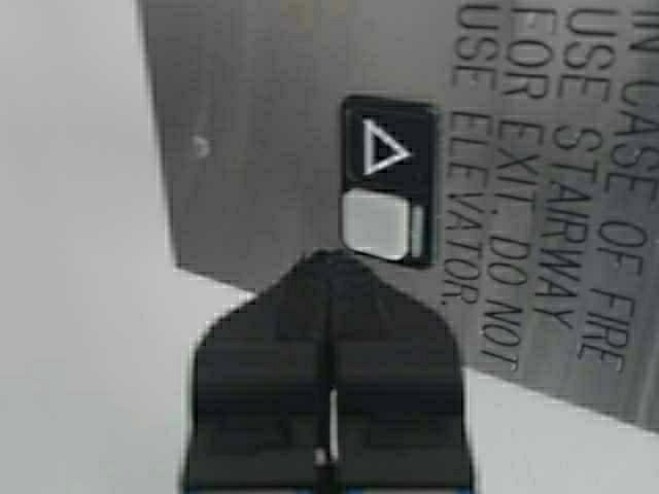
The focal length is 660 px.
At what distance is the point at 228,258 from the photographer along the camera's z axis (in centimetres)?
28.5

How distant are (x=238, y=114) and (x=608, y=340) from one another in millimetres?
147

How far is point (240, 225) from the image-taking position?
0.273 meters

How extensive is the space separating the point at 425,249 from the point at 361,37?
0.236ft

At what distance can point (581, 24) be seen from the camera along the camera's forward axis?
17.1 cm

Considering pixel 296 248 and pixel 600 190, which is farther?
pixel 296 248

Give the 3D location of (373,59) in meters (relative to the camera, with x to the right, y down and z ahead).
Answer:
(0.006, -0.053, 0.205)

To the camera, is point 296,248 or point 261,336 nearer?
point 261,336

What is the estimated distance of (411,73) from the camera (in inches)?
7.90

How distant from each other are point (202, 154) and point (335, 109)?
7.1 cm

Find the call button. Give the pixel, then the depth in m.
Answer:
[375,225], 0.231 m

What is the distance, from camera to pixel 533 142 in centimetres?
19.1

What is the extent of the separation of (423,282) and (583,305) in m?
0.054

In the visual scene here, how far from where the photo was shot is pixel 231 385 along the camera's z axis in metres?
0.175

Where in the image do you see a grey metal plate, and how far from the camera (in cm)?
[257,133], 24.4 cm

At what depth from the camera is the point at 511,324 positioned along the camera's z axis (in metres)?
0.219

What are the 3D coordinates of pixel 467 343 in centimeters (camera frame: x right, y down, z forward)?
(4.0, 3.8, 23.1)

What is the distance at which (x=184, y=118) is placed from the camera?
0.262m
